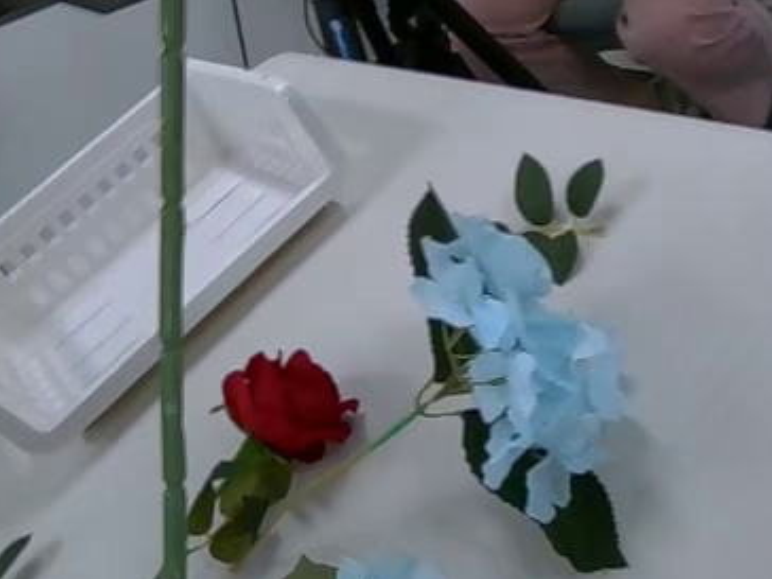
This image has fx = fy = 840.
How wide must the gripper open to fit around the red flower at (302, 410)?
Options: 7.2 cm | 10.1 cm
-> 7.2 cm
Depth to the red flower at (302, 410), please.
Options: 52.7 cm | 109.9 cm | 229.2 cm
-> 52.7 cm
